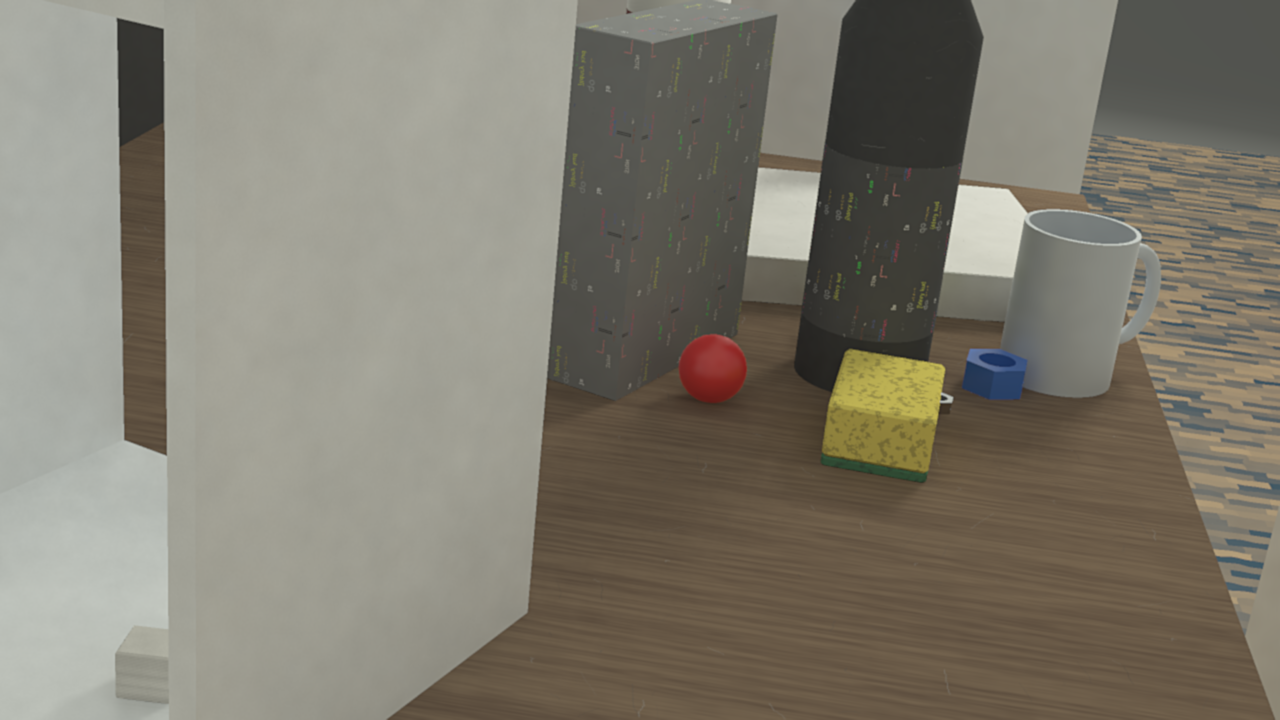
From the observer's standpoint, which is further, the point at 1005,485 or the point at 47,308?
the point at 1005,485

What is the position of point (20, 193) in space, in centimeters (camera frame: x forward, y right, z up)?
(80.9, -29.3, 7.9)

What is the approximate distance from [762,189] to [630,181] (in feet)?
1.37

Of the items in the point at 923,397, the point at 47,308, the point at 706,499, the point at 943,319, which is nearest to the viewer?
the point at 47,308

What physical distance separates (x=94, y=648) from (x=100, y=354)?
0.21 meters

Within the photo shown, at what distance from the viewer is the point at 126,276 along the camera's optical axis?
118.3cm

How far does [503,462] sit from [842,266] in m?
0.39

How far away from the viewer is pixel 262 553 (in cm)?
61.2

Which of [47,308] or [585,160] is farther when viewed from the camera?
[585,160]

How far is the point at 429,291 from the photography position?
2.182 ft

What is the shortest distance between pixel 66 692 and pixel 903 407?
499mm

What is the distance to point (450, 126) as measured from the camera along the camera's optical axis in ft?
2.13

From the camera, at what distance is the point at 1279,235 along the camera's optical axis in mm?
4719

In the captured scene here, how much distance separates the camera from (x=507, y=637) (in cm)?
79.2

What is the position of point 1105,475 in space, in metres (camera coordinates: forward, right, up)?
(1.029, 0.280, -0.070)

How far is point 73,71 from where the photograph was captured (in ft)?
2.68

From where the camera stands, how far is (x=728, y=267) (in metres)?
1.15

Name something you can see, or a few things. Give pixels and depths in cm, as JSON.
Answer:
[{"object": "ball", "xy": [712, 368], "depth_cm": 104.8}, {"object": "box", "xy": [656, 189], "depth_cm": 103.1}]
